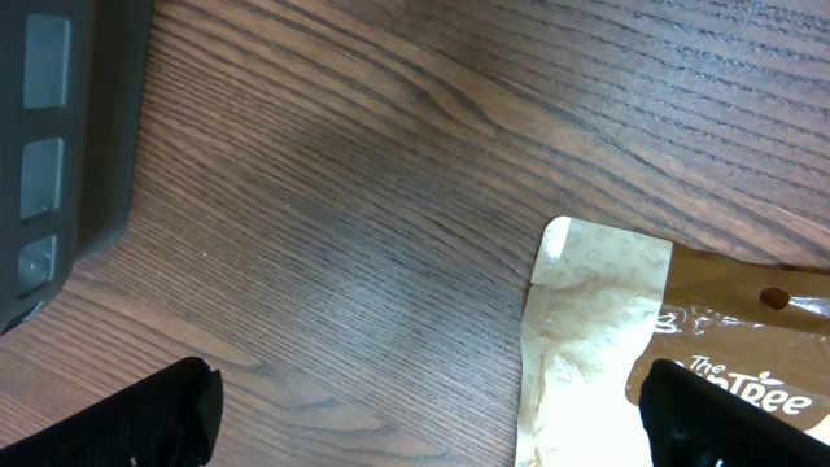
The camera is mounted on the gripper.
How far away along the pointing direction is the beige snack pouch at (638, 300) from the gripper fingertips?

About 6.1 cm along the axis.

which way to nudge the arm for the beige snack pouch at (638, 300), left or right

Should be right.

